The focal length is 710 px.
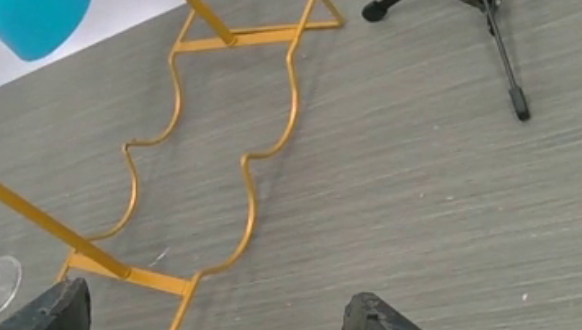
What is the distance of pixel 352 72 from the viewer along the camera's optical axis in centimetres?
61.2

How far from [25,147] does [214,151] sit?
0.30m

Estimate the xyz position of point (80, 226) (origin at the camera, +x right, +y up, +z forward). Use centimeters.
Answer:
(-21.1, -6.1, 68.8)

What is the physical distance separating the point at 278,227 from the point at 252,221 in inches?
0.94

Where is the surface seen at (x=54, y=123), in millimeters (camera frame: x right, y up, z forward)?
(-280, 49, 818)

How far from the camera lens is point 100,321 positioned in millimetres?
604

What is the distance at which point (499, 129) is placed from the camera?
509 mm

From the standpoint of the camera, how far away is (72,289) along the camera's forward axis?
0.14 metres

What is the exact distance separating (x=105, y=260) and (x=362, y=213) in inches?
7.85

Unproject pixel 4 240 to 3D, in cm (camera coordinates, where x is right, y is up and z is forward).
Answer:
(-31.5, -8.3, 74.4)

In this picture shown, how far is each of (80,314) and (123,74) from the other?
69.1cm

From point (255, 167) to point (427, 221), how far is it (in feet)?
0.57

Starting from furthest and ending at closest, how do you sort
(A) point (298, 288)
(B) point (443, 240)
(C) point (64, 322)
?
(A) point (298, 288)
(B) point (443, 240)
(C) point (64, 322)

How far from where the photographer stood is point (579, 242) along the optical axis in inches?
17.23

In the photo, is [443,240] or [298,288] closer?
[443,240]

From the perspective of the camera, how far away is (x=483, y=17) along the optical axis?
1.886 feet

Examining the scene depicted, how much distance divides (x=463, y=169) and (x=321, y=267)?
12.2cm

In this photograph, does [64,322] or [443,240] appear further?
[443,240]

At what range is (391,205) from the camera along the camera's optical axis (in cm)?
52.0

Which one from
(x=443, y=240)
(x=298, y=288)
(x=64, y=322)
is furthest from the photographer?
(x=298, y=288)

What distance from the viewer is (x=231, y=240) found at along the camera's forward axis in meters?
0.58

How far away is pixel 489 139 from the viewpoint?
509mm
